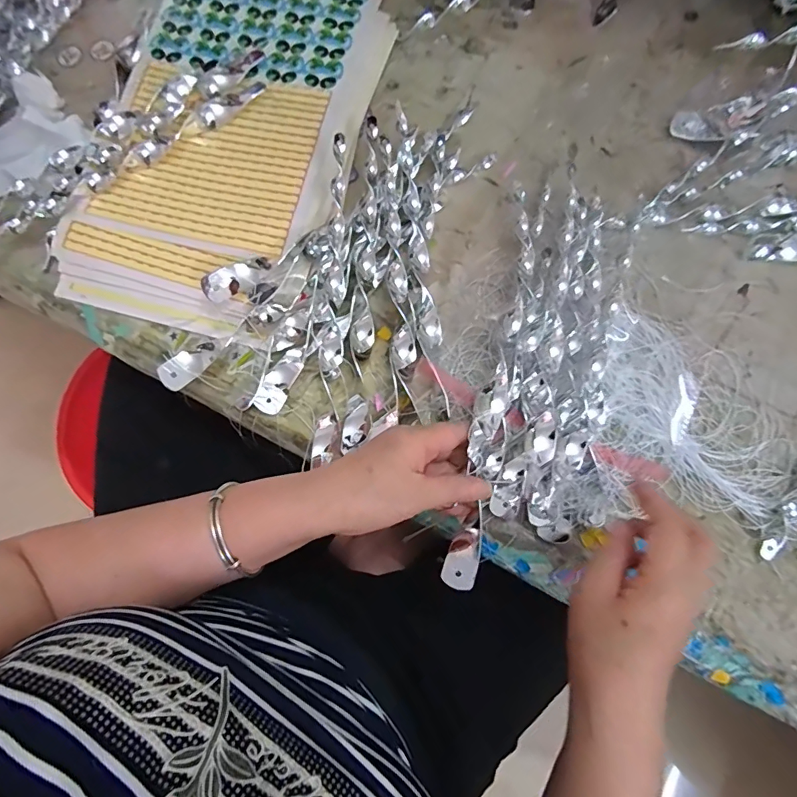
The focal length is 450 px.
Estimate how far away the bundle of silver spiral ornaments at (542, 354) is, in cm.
37.3
